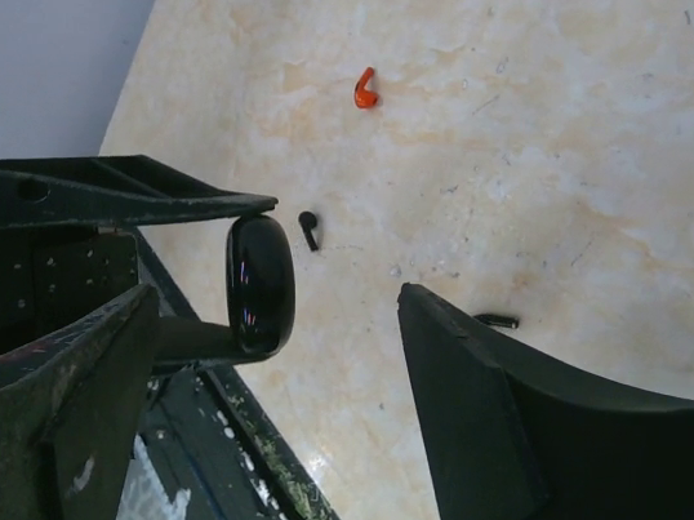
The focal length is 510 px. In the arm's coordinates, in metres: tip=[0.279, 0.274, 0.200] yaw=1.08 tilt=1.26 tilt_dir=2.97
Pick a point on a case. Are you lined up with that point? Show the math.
Case: at (262, 284)
Going straight down, the gripper lands at: (520, 323)
Offset right in the picture: about -0.011 m
Offset up in the picture: about 0.003 m
Picture right, in the arm's axes = (cos(yaw), sin(yaw)) = (cos(1.08), sin(1.08)) = (0.471, 0.882)
Picture up, in the arm's axes = (-sin(yaw), cos(yaw)) = (-0.882, 0.471)
Move = offset right * picture right + offset up * picture up = -0.011 * (0.471, 0.882) + 0.003 * (-0.882, 0.471) = (-0.008, -0.008) m
Target = tip + move = (0.279, 0.274) + (-0.008, -0.008) = (0.271, 0.266) m
Distance to move = sqrt((-0.008)^2 + (-0.008)^2) = 0.011 m
Lined up (within 0.02 m)? 0.011 < 0.02, so yes
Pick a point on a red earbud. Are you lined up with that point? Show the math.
Red earbud: at (361, 92)
Going straight down, the gripper lands at: (520, 323)
Offset right in the picture: about -0.090 m
Offset up in the picture: about 0.168 m
Picture right, in the arm's axes = (cos(yaw), sin(yaw)) = (cos(1.08), sin(1.08)) = (0.471, 0.882)
Picture up, in the arm's axes = (-sin(yaw), cos(yaw)) = (-0.882, 0.471)
Move = offset right * picture right + offset up * picture up = -0.090 * (0.471, 0.882) + 0.168 * (-0.882, 0.471) = (-0.191, 0.000) m
Target = tip + move = (0.279, 0.274) + (-0.191, 0.000) = (0.088, 0.274) m
Distance to move = sqrt((-0.191)^2 + 0.000^2) = 0.191 m
Lined up (within 0.02 m)? 0.191 >= 0.02, so no
